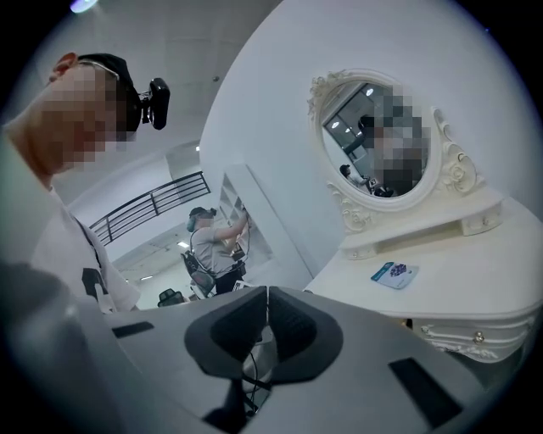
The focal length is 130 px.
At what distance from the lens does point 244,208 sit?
4.509 feet

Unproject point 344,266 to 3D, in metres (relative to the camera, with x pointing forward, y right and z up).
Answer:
(0.596, 0.389, -0.228)

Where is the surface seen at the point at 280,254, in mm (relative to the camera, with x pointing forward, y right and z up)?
(1184, 102, -300)

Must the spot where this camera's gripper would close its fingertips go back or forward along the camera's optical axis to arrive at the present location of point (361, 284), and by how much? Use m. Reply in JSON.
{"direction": "forward", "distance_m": 0.295}

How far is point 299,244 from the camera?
120.0 centimetres

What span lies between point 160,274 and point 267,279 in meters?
4.45

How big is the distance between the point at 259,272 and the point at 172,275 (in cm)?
391.2

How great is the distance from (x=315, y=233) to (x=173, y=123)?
4823 millimetres

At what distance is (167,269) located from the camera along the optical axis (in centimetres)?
349.1

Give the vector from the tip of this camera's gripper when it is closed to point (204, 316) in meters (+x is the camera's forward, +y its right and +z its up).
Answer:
(-0.047, -0.030, -0.001)

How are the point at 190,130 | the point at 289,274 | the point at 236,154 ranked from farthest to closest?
the point at 190,130 → the point at 236,154 → the point at 289,274

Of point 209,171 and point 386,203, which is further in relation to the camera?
point 209,171

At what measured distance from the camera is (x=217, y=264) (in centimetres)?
101.7

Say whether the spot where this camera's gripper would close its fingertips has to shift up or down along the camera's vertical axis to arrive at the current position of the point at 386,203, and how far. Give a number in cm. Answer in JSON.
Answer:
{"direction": "up", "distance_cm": 13.7}

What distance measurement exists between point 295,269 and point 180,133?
4.86 metres

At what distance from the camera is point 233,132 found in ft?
4.04

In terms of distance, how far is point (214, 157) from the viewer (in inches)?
80.48

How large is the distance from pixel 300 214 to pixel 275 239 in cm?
35.9

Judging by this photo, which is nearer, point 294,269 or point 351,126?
point 351,126

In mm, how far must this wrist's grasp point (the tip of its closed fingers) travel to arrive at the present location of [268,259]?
1771

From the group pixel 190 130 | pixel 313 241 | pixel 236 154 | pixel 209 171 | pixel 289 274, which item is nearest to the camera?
pixel 313 241

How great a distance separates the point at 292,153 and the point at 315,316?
0.91 m

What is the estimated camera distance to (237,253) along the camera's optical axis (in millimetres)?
2366

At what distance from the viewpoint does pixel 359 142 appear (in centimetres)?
46.4

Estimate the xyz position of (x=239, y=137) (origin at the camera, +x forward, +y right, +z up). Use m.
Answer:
(1.194, -0.317, 0.904)

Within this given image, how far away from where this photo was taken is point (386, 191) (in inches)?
18.25

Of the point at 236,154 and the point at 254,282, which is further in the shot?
the point at 236,154
